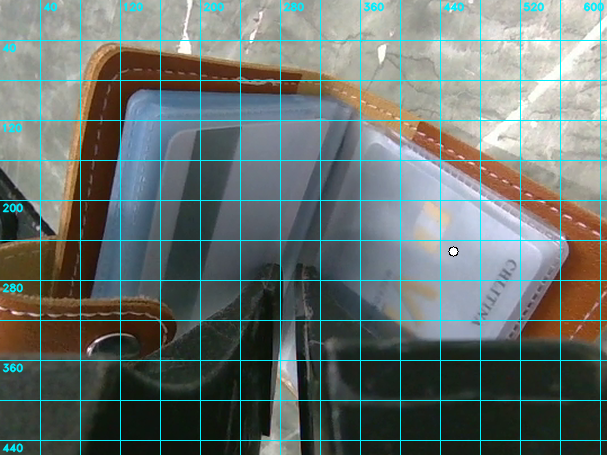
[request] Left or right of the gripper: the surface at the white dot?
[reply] right
